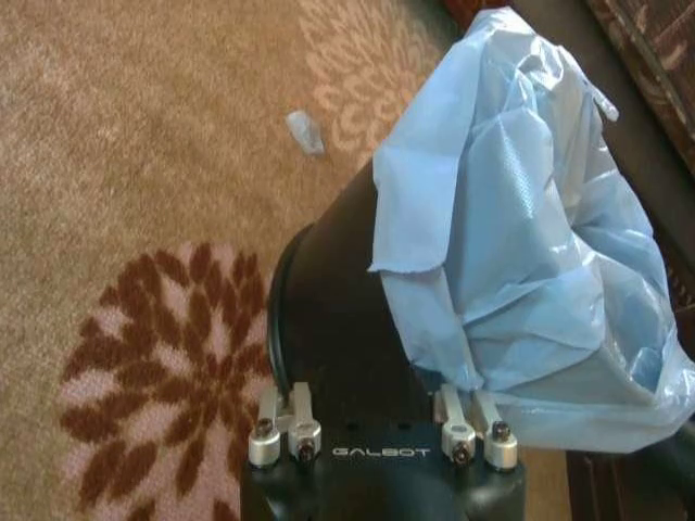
3D distance between the spot at pixel [52, 134] and the bin near [326, 316]: 24.6 cm.
farther-by the spot at pixel [288, 343] vs the spot at pixel [293, 483]: 21.8 cm.
the spot at pixel [293, 483] → the spot at pixel [158, 154] length: 30.3 cm.
viewer distance to the bin near [326, 316]: 29.4 cm.
distance from the spot at pixel [68, 72] to the spot at pixel [335, 54]: 35.6 cm.
distance the spot at pixel [288, 343] to the spot at pixel [12, 118]: 25.1 cm.
